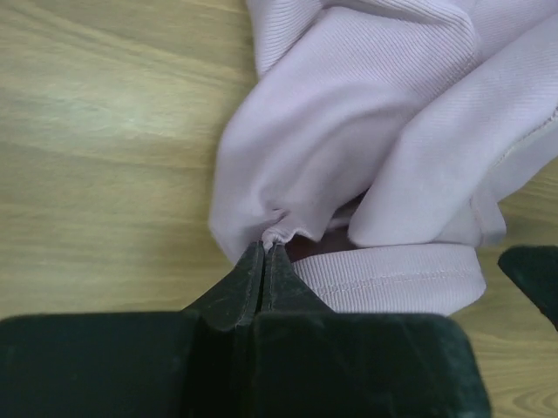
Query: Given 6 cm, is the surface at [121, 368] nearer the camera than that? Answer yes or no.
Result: Yes
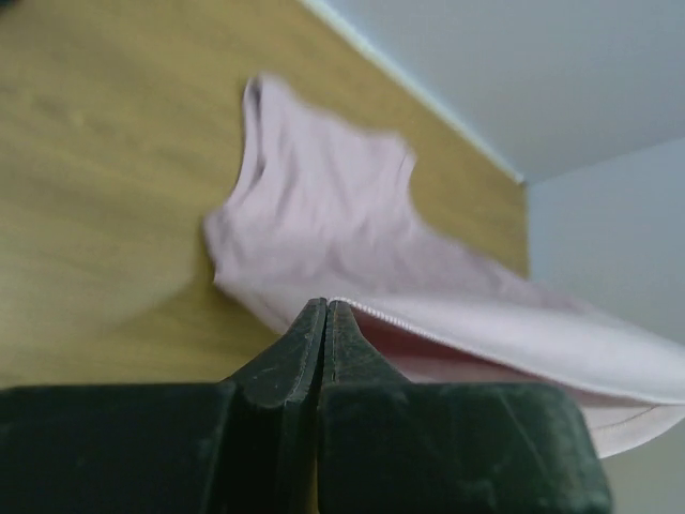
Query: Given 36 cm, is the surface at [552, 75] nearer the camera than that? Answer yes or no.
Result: No
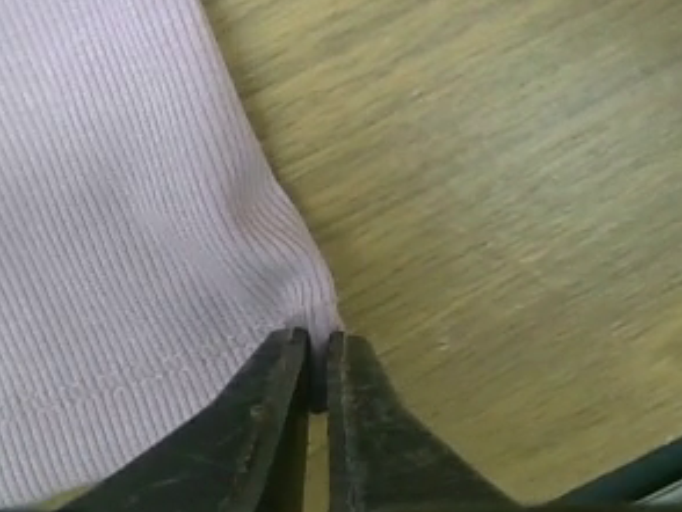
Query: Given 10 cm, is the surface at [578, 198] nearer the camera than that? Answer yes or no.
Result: No
